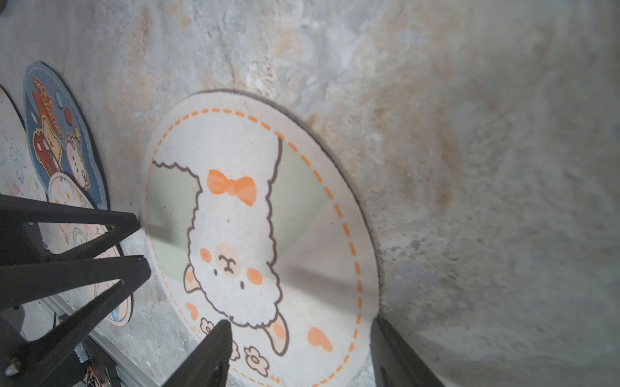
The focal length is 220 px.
Q: The sheep-print coaster @ column 261, row 252 closer than 2 centimetres to the fingertips? (Y/N)
A: N
Q: The cartoon coaster @ column 59, row 137 closer than 13 centimetres to the fingertips? (Y/N)
A: N
